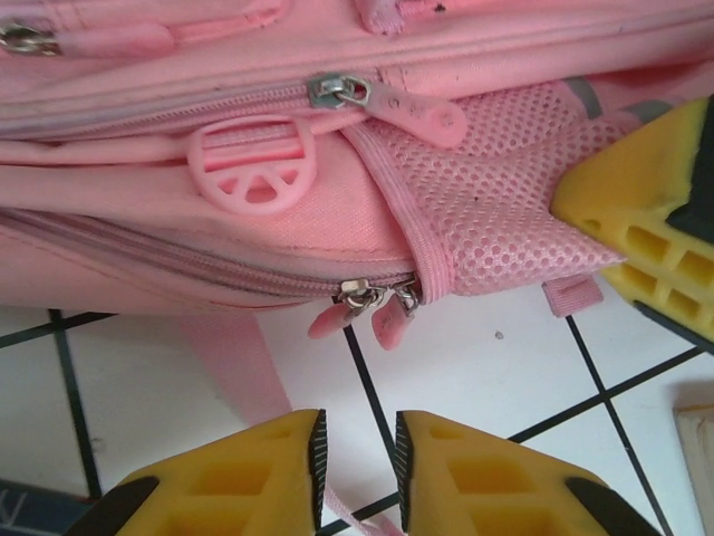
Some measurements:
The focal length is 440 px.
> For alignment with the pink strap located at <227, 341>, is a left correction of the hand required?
Yes
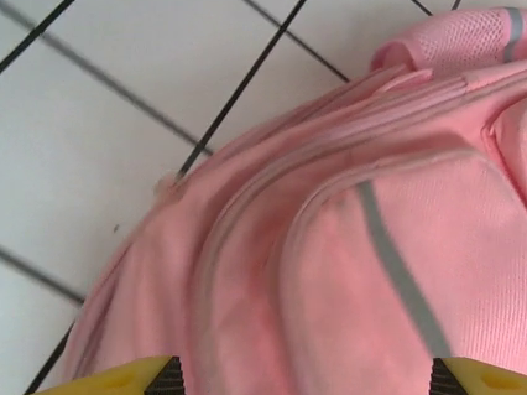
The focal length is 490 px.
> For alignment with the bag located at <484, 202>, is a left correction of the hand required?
No
